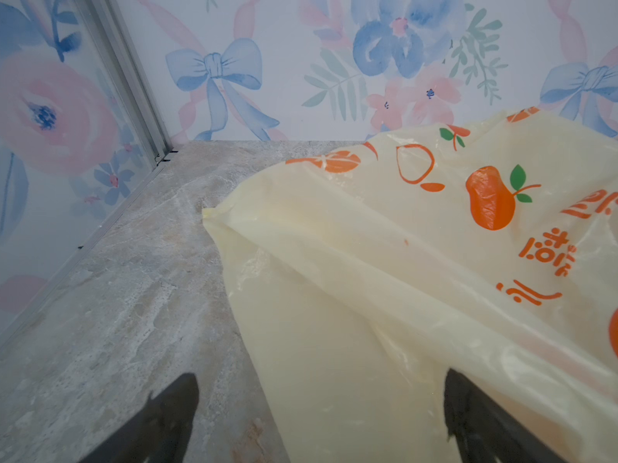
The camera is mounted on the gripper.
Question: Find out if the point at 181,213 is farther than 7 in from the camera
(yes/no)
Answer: yes

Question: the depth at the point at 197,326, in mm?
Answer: 203 mm

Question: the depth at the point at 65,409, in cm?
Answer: 17.0 cm

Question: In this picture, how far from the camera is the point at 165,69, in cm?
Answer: 40.0 cm

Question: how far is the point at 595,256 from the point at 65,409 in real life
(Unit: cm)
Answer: 33.2 cm

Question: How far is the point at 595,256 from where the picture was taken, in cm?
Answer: 13.9 cm

